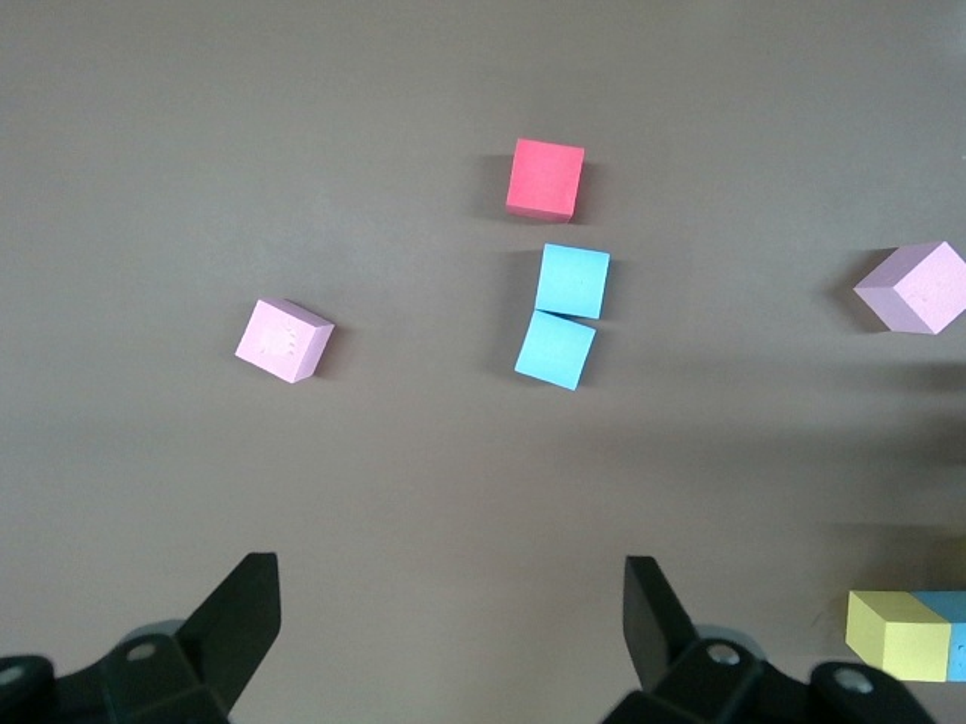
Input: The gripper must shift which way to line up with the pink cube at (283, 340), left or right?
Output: Left.
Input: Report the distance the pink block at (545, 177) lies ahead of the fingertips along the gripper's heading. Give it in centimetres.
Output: Roughly 38.2 centimetres.
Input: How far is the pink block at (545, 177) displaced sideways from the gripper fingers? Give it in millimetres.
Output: Right: 62 millimetres.
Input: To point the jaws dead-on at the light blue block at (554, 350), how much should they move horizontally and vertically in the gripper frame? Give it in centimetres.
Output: Right: 7.2 centimetres and up: 4.5 centimetres.
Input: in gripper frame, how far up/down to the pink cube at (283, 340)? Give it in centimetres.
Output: Up: 5.4 centimetres.
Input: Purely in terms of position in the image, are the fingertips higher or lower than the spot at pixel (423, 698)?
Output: Higher.
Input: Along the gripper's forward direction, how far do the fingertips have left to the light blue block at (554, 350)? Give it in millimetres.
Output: Roughly 387 millimetres.
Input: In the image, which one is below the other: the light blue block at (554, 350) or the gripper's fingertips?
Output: The gripper's fingertips.
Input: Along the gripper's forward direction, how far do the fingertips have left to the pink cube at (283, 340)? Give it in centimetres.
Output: Roughly 39.9 centimetres.
